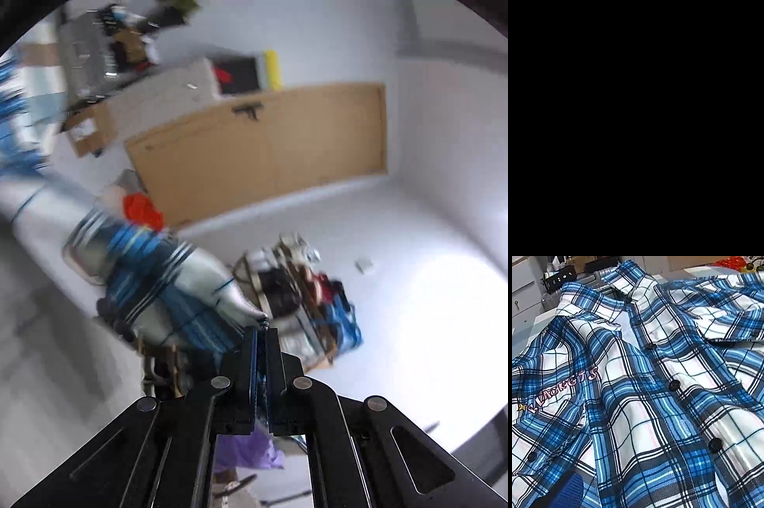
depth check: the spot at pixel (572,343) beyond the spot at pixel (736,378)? yes
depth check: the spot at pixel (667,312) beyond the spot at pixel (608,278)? no
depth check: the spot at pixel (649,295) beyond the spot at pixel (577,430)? yes
